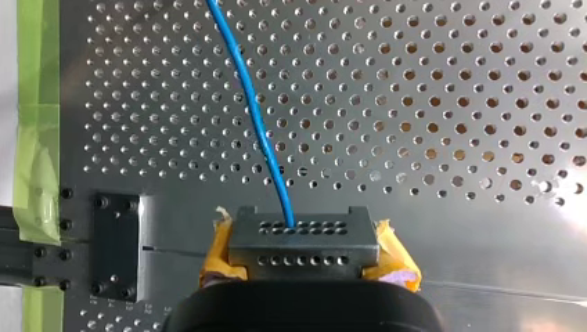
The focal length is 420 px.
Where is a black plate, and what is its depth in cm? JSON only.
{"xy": [118, 245], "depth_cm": 38.6}
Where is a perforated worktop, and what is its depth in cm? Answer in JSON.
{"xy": [429, 104], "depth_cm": 31.9}
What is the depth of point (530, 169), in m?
0.31
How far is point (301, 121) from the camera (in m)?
0.34
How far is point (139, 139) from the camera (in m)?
0.38
